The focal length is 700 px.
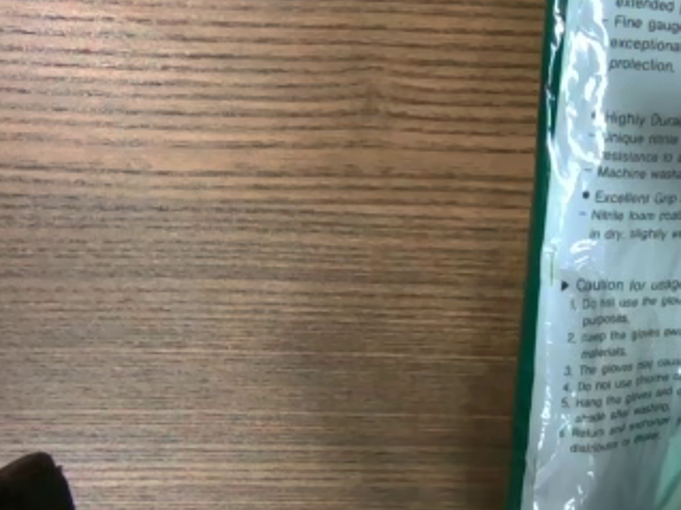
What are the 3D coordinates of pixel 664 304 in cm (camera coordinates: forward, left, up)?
(13.3, -6.6, -1.0)

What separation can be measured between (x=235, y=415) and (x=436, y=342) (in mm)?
49

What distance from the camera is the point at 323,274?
15.2 cm

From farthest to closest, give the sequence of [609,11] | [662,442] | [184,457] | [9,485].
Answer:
[184,457]
[662,442]
[609,11]
[9,485]

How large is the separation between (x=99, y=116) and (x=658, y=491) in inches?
5.53

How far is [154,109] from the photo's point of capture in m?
0.146

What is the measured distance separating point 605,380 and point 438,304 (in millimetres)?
39

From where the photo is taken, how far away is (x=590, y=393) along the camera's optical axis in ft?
0.450

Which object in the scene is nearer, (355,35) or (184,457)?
(355,35)

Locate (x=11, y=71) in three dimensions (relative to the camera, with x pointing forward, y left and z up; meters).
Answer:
(0.147, 0.065, 0.037)

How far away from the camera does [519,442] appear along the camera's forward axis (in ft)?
0.493

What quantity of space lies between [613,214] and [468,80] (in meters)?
0.040

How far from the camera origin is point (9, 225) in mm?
156

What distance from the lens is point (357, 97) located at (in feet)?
0.464

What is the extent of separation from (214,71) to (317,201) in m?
0.033

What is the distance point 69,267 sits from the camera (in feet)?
0.516

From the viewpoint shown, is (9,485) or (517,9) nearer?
(9,485)

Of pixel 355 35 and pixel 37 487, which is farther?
pixel 355 35

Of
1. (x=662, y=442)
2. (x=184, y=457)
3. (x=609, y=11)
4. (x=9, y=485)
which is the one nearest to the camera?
(x=9, y=485)

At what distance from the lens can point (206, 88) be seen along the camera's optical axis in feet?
0.473

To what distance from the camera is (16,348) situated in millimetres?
163

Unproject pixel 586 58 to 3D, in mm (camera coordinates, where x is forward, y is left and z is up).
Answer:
(122, -45, 36)

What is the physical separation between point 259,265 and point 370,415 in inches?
1.68
